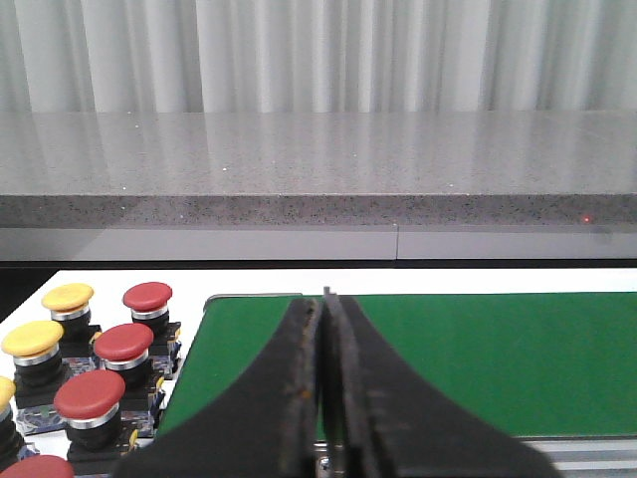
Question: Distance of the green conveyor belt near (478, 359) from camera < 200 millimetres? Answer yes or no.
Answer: no

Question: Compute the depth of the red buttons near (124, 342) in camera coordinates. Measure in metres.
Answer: 0.332 metres

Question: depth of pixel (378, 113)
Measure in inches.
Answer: 44.0 inches

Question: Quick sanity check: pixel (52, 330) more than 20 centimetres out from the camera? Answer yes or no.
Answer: yes

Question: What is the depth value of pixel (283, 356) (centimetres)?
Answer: 8.9 centimetres

